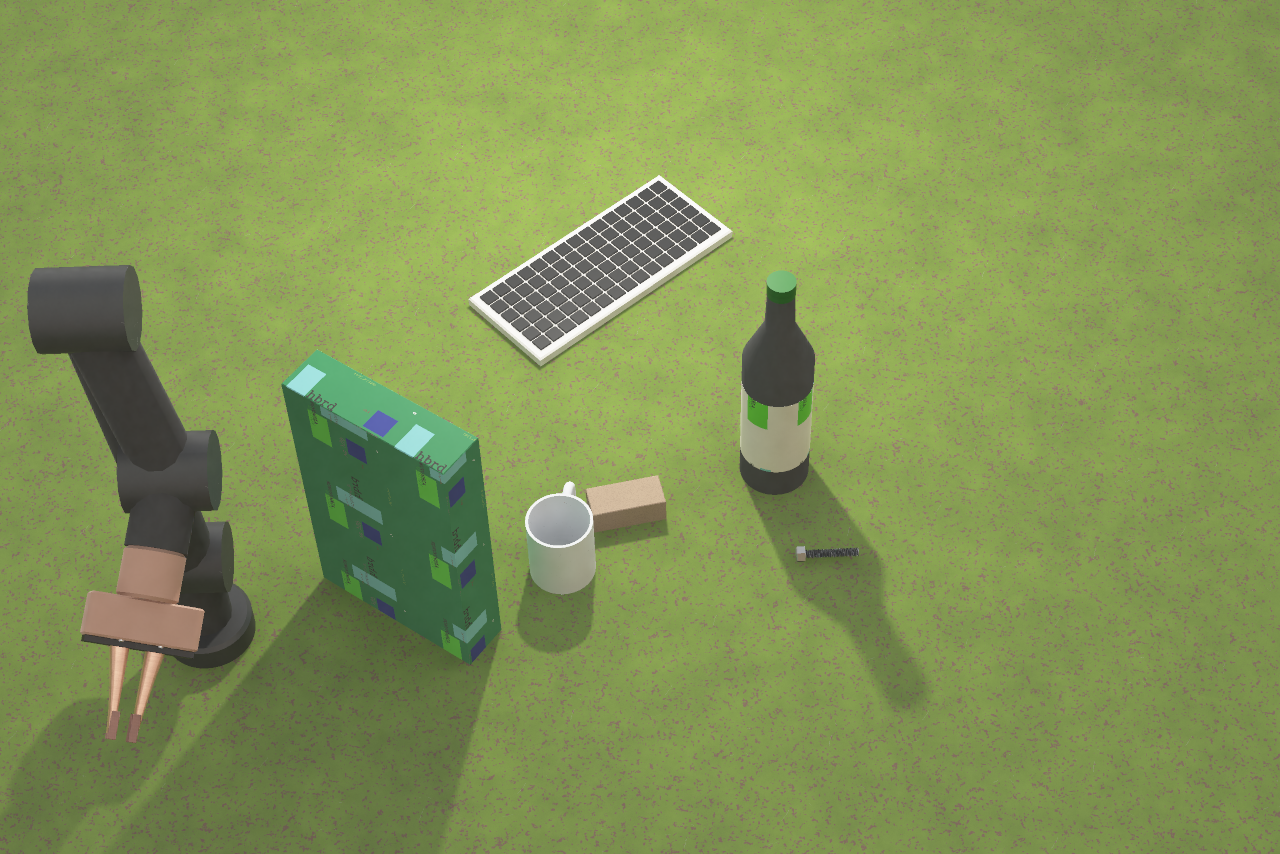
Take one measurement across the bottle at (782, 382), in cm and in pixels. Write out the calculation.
Actual span ≈ 7.5 cm
Opposite edges: (741, 381), (813, 383)
Span in pixels = √((813 - 741)² + (383 - 381)²) = 72 px
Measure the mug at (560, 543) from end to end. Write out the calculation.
Actual span ≈ 10.4 cm
Opposite edges: (556, 494), (566, 593)
Span in pixels = √((566 - 556)² + (593 - 494)²) = 100 px
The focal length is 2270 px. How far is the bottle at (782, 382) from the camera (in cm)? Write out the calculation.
Distance = focal length × actual span / span in pixels = 2270 × 7.5 / 72 = 236.5 cm
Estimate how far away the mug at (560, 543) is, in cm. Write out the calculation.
Distance = focal length × actual span / span in pixels = 2270 × 10.4 / 100 = 236.1 cm
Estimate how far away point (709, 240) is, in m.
2.71
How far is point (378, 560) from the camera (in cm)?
231.4
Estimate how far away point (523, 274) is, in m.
2.68
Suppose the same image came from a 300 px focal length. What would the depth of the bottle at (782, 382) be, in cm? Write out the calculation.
Distance = focal length × actual span / span in pixels = 300 × 7.5 / 72 = 31.2 cm
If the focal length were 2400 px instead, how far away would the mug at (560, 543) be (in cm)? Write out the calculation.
Distance = focal length × actual span / span in pixels = 2400 × 10.4 / 100 = 249.6 cm
